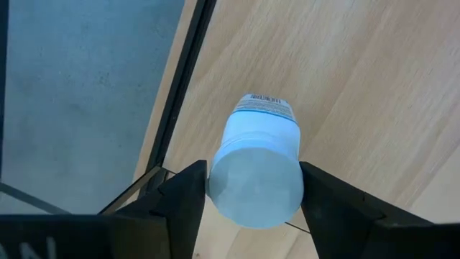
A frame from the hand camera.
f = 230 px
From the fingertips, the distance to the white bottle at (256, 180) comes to 0.9 inches.
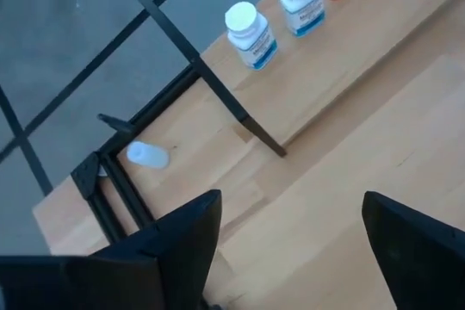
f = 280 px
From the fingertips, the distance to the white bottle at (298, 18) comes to 12.5 inches.
